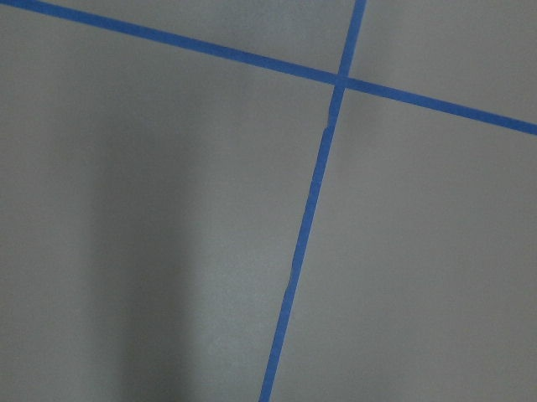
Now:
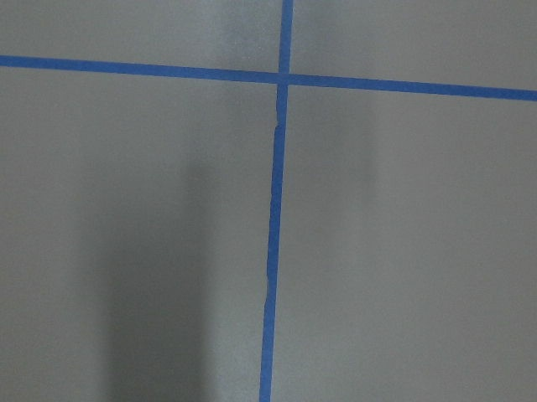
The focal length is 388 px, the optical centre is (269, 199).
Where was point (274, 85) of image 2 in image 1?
[331, 86]
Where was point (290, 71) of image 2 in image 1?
[349, 75]
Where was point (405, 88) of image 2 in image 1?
[454, 111]
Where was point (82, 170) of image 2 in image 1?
[135, 138]
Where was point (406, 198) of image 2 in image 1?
[431, 214]
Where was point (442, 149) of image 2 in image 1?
[474, 174]
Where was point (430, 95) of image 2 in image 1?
[475, 122]
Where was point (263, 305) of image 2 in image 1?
[284, 288]
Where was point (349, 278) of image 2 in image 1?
[365, 277]
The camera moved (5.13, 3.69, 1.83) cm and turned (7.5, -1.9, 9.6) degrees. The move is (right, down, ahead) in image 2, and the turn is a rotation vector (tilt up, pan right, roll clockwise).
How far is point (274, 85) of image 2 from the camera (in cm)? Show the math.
Same point in image 1: (331, 86)
Lens distortion: small
Without the rotation = (331, 86) rotated by (-7.5, 1.9, -9.6) degrees = (327, 129)
Parallax in x = 327 - 274 = 53 px
Pixels from centre = 327 - 269 = 58 px
Depth = (focal length * move right - pixels from centre * move ahead) / parallax = (388 * 5.13 - 58 * 1.83) / 53 = (1990.44 - 106.14) / 53 = 1884.3 / 53 = 35.6 cm
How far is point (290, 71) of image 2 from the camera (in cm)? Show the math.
Same point in image 1: (349, 75)
Lens distortion: small
Without the rotation = (349, 75) rotated by (-7.5, 1.9, -9.6) degrees = (342, 116)
Parallax in x = 342 - 290 = 52 px
Pixels from centre = 342 - 269 = 73 px
Depth = (focal length * move right - pixels from centre * move ahead) / parallax = (388 * 5.13 - 73 * 1.83) / 52 = (1990.44 - 133.59) / 52 = 1856.85 / 52 = 35.7 cm
